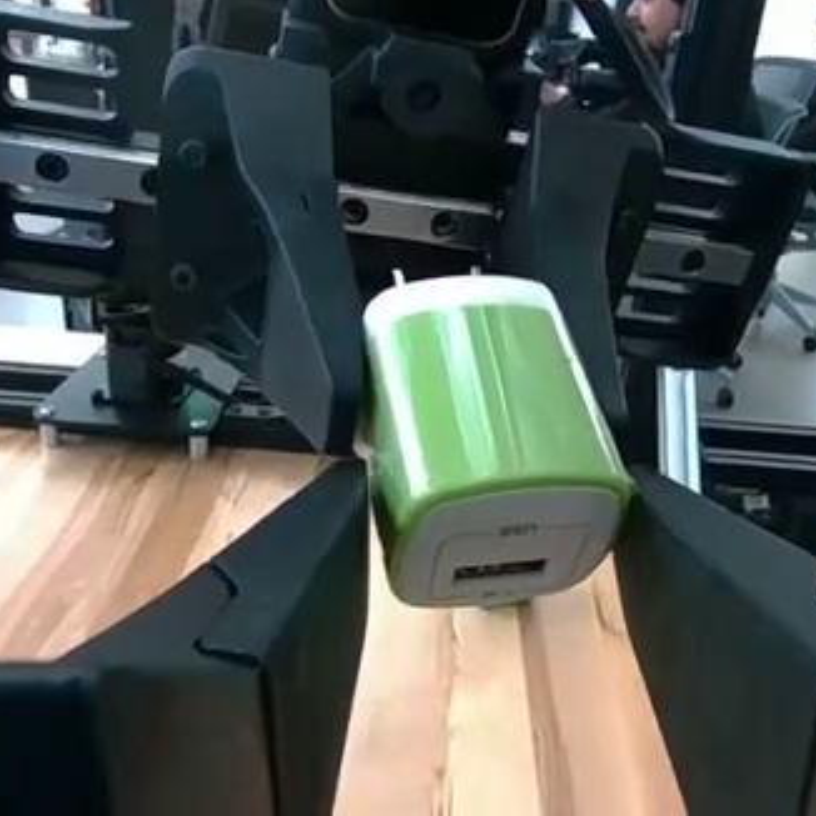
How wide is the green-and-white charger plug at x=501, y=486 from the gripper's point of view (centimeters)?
2.9 centimetres

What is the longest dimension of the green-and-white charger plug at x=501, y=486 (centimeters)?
4.3 centimetres

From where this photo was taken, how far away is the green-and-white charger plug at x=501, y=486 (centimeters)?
9.0 centimetres

